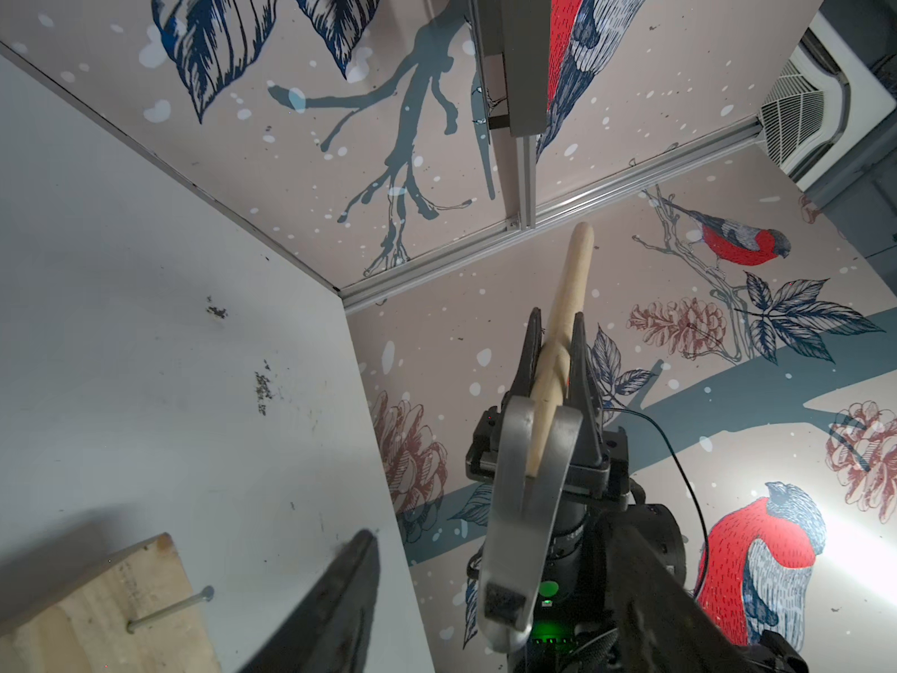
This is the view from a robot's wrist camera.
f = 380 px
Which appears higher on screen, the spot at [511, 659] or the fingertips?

the fingertips

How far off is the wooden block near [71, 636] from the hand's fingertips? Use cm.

22.1 centimeters

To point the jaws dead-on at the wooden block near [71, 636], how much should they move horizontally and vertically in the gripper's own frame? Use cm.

left: 19.2 centimeters, then down: 10.6 centimeters

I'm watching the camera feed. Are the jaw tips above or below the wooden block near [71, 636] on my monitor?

above

